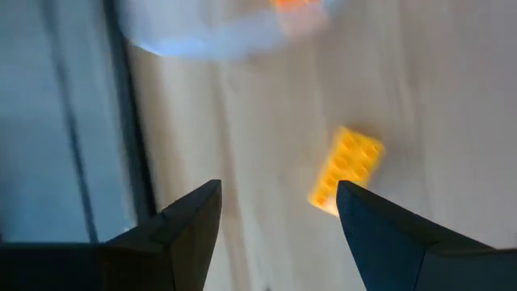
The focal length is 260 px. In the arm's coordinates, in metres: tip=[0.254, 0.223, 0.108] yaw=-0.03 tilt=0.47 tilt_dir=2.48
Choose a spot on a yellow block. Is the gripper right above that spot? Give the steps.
Yellow block: at (358, 150)
Going straight down, the gripper lands at: (326, 160)
Gap right in the picture ≈ 0.026 m
Gap up in the picture ≈ 0.010 m
Picture right, in the arm's axes = (cos(yaw), sin(yaw)) = (cos(-0.03), sin(-0.03)) = (1.000, -0.030)
Picture up, in the arm's axes = (-sin(yaw), cos(yaw)) = (0.030, 1.000)
Move = gap right × picture right + gap up × picture up = 0.026 × (1.000, -0.030) + 0.010 × (0.030, 1.000) = (0.026, 0.009) m
Target = tip + move = (0.254, 0.223) + (0.026, 0.009) = (0.280, 0.232) m
Distance to move = √(0.026² + 0.009²) = 0.028 m
Lined up (within 0.02 m)? 0.028 ≥ 0.02, so no
